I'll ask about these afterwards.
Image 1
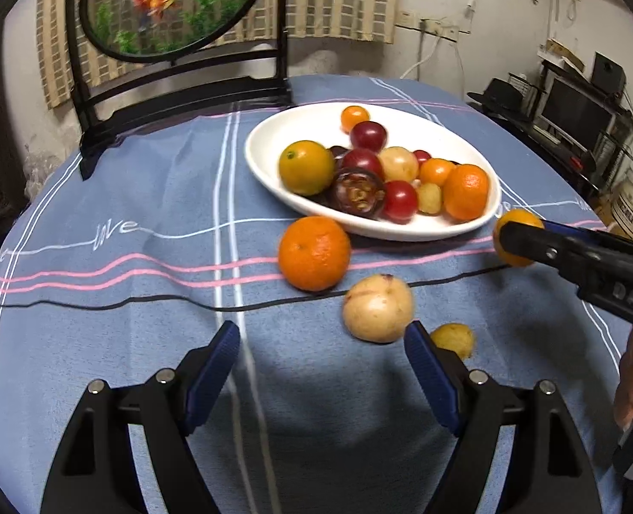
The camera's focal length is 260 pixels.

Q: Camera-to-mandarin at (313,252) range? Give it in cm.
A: It's roughly 14.5 cm from the lens.
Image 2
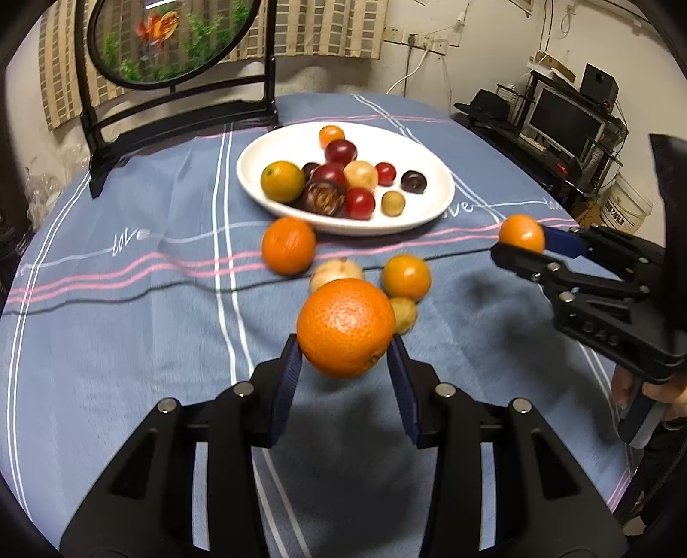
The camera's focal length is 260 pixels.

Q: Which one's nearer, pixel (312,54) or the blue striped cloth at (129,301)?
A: The blue striped cloth at (129,301) is nearer the lens.
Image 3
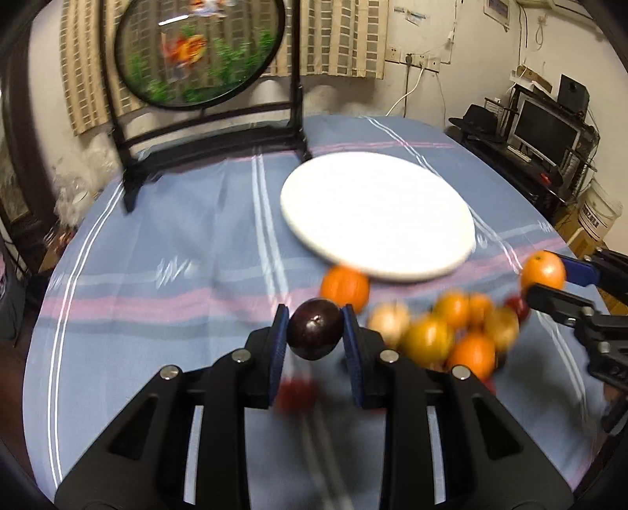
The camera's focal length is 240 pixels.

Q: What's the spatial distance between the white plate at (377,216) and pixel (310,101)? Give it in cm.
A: approx 90.2 cm
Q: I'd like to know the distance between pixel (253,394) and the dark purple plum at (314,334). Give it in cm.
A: Close to 4.3 cm.
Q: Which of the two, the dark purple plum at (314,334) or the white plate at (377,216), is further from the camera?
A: The white plate is deeper.
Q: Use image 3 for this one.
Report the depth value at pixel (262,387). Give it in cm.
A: Around 6.7 cm.
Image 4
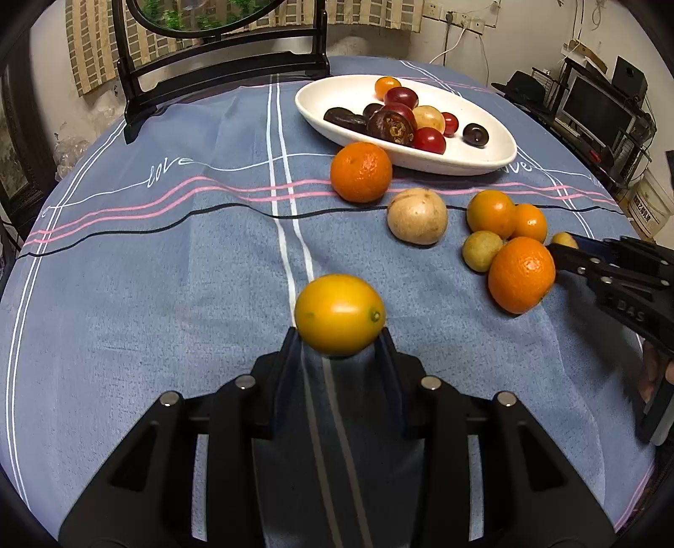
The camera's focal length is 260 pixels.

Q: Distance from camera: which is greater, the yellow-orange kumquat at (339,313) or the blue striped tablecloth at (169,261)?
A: The blue striped tablecloth, by depth.
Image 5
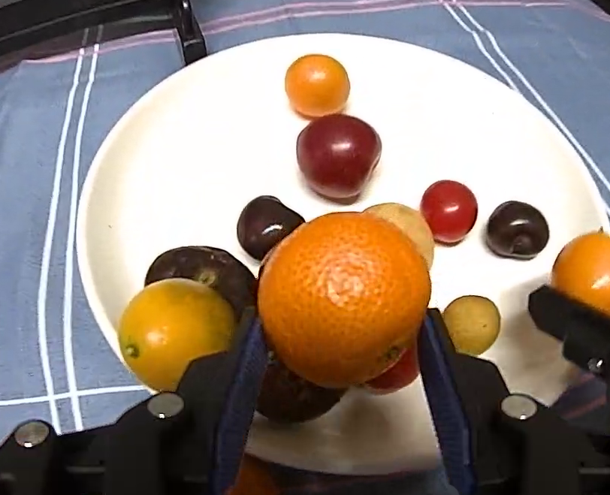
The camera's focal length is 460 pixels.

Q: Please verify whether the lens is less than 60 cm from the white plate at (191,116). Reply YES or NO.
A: YES
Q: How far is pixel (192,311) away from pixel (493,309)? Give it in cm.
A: Straight line: 11.7 cm.
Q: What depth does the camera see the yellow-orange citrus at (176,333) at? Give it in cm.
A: 12.8 cm, roughly.
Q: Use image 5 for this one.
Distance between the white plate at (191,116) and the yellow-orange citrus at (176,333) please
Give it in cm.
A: They're about 15.7 cm apart.
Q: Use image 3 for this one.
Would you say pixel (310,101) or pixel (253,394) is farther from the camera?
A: The farther one is pixel (310,101).
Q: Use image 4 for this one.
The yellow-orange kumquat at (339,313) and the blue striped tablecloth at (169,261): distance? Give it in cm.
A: Estimated: 12.6 cm.
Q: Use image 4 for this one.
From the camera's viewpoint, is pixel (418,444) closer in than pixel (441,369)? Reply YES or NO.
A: YES
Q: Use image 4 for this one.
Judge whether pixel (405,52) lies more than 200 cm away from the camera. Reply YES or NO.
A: NO
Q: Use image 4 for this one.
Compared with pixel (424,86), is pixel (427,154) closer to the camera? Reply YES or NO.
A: YES
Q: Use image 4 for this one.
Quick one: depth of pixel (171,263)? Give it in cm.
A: Looks like 14.8 cm.
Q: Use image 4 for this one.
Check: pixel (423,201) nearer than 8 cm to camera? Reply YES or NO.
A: NO
